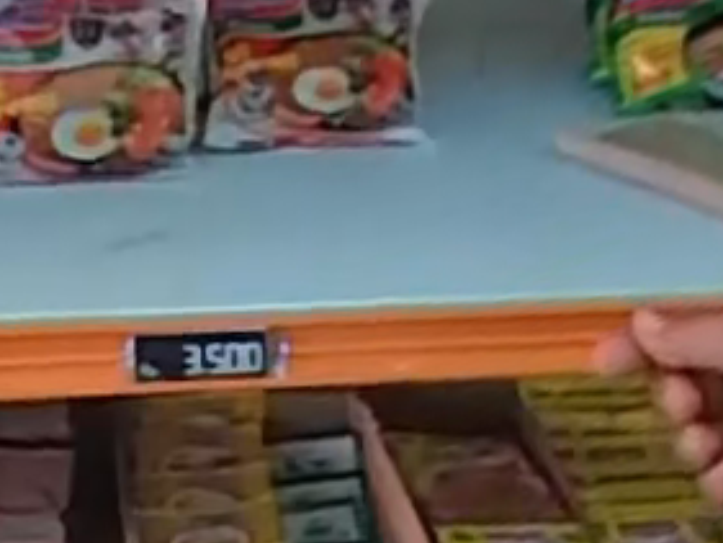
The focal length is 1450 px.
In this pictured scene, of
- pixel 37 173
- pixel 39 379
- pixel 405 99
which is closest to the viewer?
pixel 39 379

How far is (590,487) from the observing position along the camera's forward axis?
3.661ft

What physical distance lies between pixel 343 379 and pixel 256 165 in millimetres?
208

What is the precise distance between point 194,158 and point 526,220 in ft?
0.887

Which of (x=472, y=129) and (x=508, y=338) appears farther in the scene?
(x=472, y=129)

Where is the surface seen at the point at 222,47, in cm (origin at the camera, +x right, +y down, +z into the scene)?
(-8.8, -14.3, 91.5)

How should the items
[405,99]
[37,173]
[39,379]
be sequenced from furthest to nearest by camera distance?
[405,99] > [37,173] > [39,379]

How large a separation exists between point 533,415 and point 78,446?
35.4 centimetres

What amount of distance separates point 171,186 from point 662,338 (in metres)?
0.407

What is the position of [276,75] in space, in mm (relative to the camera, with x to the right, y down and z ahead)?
(-53, -124, 912)

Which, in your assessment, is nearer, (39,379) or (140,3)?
(39,379)

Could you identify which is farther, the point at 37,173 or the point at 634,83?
the point at 634,83

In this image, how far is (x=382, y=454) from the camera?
3.744 feet

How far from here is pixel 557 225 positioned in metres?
1.054

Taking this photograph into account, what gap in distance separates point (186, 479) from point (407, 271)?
242 mm

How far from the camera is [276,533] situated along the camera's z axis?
3.517 ft

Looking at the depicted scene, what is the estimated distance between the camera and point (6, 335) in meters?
0.694

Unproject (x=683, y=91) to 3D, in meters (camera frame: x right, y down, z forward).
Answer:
(0.218, -0.123, 1.010)

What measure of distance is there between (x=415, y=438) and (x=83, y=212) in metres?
0.386

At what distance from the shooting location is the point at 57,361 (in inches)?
27.70

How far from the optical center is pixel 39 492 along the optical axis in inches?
42.88

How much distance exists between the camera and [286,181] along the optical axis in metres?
0.920

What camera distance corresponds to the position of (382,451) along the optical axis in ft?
3.752
